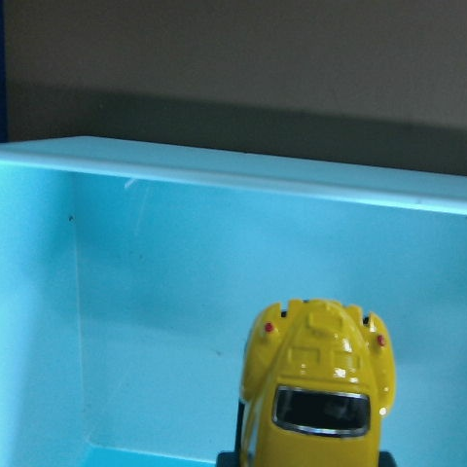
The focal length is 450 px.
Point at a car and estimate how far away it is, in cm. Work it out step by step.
Pixel: (318, 384)
Opposite edges: (240, 382), (395, 382)
Apparent size = 395 - 240 = 155 px
True size ~ 4.6 cm
Distance from the camera = focal length * true size / apparent size = 450 * 4.6 / 155 = 13.4 cm
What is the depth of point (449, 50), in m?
0.216
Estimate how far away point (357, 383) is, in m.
0.123
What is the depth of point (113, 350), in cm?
28.3
